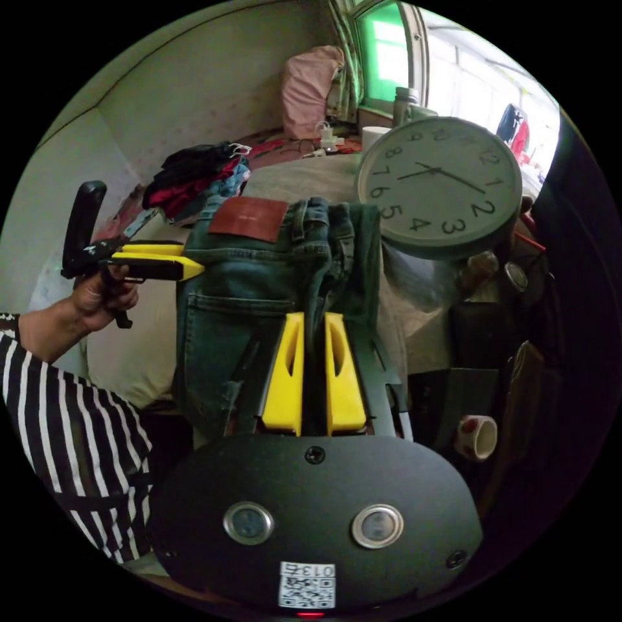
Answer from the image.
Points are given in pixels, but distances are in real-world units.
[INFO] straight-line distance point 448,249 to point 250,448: 31 centimetres.
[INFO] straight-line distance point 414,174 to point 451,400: 37 centimetres.
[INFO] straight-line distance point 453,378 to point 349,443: 14 centimetres.
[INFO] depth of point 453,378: 13 centimetres.
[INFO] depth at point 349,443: 5 centimetres.
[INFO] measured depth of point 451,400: 12 centimetres.
